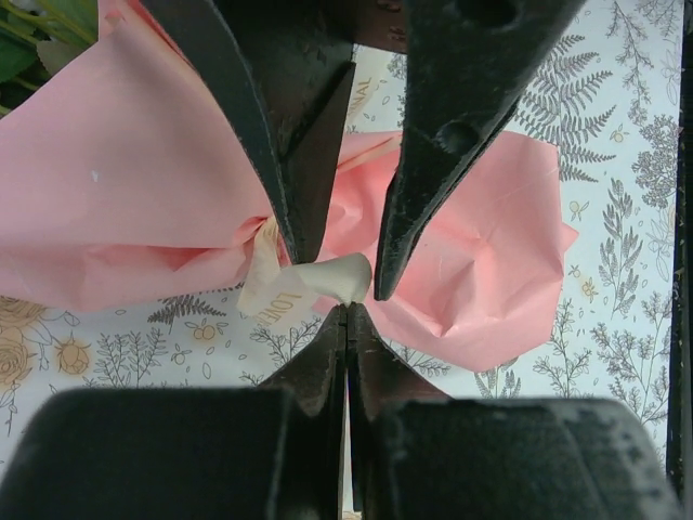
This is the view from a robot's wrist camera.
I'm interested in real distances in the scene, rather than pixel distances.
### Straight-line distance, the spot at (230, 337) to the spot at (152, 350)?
5.0 centimetres

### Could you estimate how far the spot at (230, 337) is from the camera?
28.1 centimetres

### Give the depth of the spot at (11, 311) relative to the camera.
26.5 centimetres

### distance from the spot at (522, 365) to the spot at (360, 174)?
18.0 centimetres

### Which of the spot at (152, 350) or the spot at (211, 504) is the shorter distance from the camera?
The spot at (211, 504)

